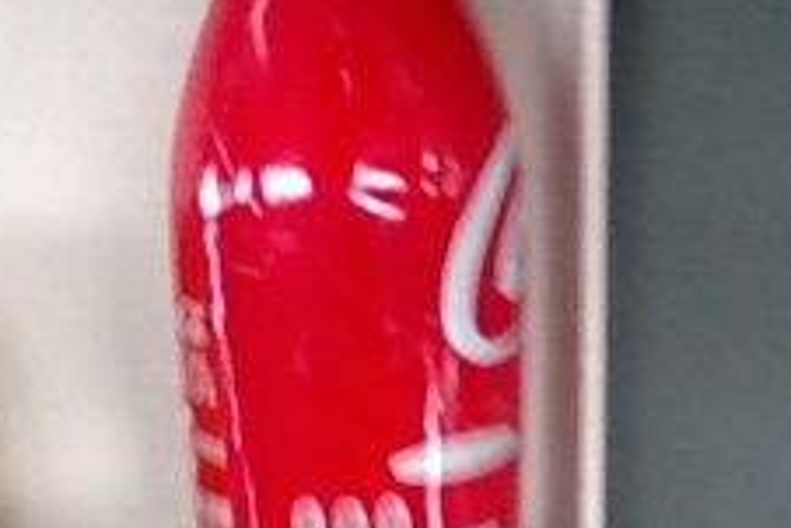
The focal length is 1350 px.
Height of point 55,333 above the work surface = 0.0 centimeters
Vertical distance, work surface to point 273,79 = 4.5 centimeters
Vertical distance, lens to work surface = 22.9 centimeters
